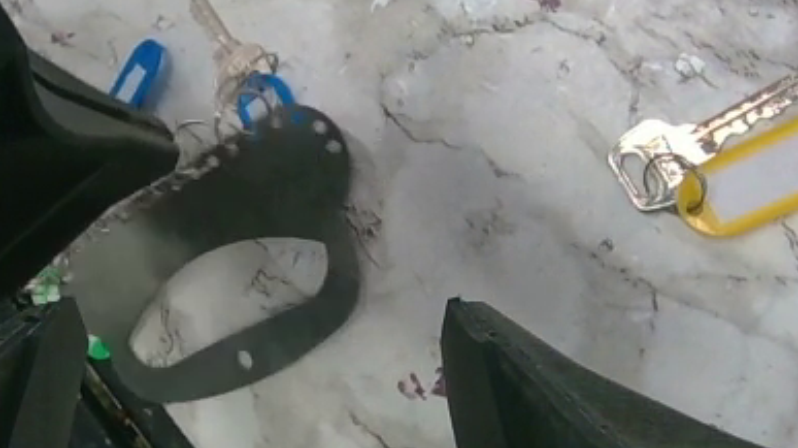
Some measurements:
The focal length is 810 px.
1. How far is the yellow tag at pixel [755, 172] laterally from where the fingertips are?
13.4 centimeters right.
